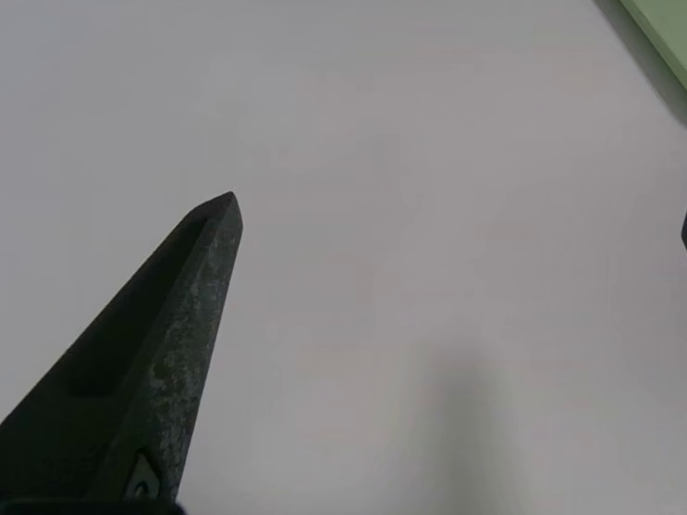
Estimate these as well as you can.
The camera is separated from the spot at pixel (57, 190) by 29.0 cm.
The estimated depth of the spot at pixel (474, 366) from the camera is 20.4 cm.
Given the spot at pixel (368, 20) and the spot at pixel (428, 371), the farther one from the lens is the spot at pixel (368, 20).
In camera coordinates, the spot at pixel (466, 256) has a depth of 22.9 cm.
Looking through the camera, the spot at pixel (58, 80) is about 34.1 cm away.
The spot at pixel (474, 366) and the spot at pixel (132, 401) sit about 14.7 cm from each other.
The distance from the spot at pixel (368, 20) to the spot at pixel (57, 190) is 18.1 cm.
